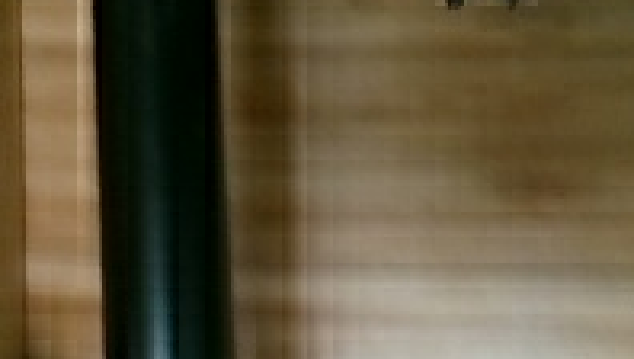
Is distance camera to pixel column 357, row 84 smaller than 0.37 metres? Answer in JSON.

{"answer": true}

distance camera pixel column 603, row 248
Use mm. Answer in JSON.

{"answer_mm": 207}

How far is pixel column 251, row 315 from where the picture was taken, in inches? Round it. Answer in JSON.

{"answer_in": 8}

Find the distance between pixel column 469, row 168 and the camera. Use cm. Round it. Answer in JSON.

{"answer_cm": 21}

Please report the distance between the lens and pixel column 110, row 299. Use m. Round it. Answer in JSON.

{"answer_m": 0.16}

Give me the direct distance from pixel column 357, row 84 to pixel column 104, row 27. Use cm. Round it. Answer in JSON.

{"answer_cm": 7}

